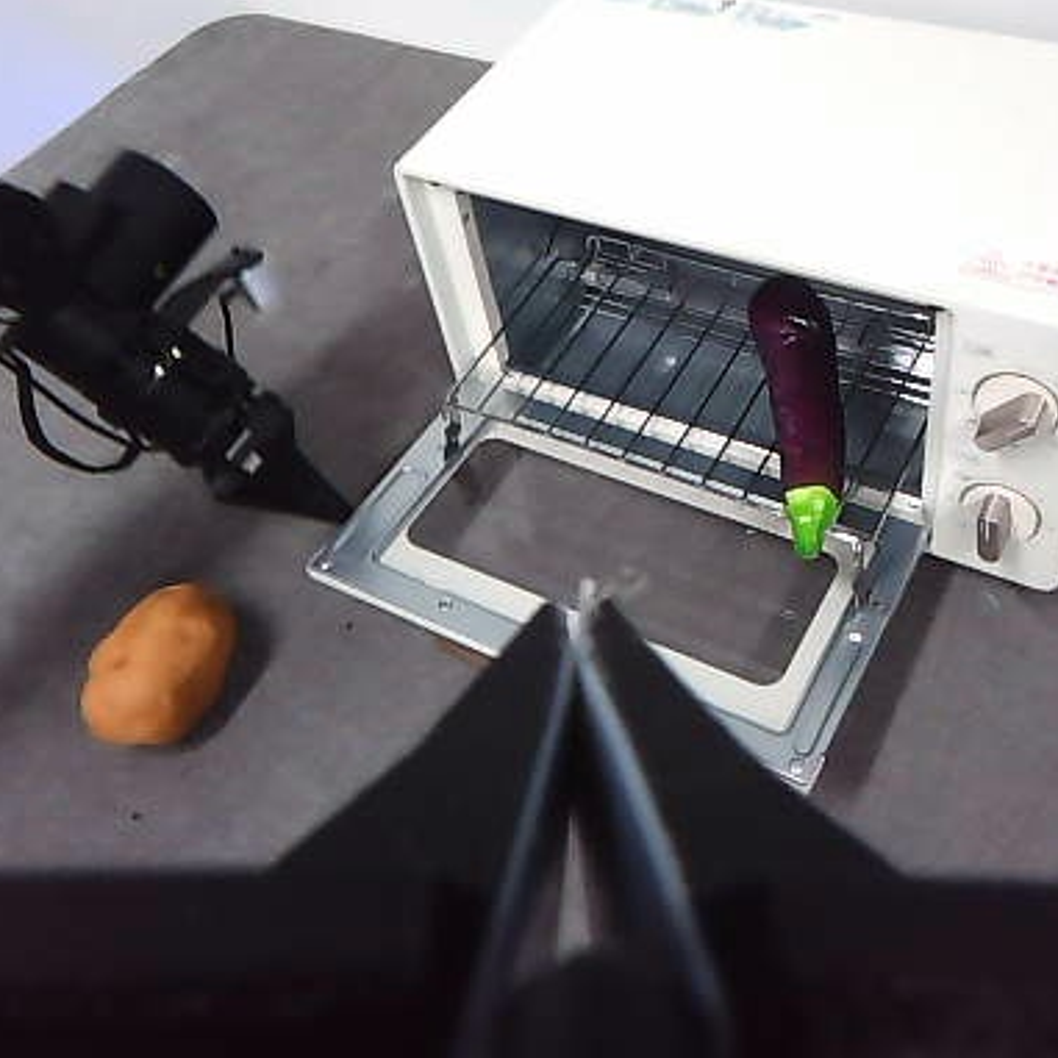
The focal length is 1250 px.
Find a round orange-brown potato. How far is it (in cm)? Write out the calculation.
Location: (162, 665)
Endpoints: (122, 745), (203, 584)
Span in pixels = √((203 - 122)² + (745 - 584)²) = 180 px
True span ≈ 8.9 cm
Depth = focal length · true span / span in pixels = 1250 · 8.9 / 180 = 61.8 cm
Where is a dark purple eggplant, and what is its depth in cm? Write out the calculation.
Location: (798, 404)
Endpoints: (773, 421), (841, 408)
Span in pixels = √((841 - 773)² + (421 - 408)²) = 69 px
True span ≈ 3.4 cm
Depth = focal length · true span / span in pixels = 1250 · 3.4 / 69 = 61.6 cm
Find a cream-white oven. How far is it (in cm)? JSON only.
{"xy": [865, 118], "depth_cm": 62.7}
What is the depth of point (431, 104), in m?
1.056
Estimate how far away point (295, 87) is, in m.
1.100
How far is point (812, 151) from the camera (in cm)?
61.2
